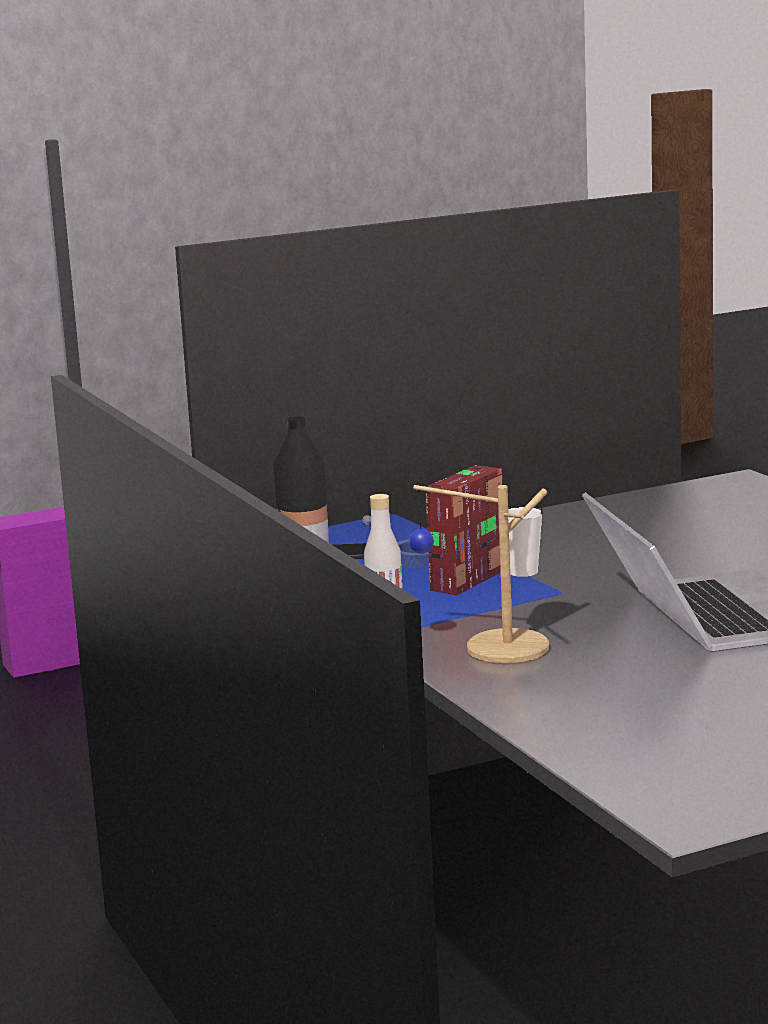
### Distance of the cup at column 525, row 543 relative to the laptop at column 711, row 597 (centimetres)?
37

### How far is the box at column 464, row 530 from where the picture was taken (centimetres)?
330

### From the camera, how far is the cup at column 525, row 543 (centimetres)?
303

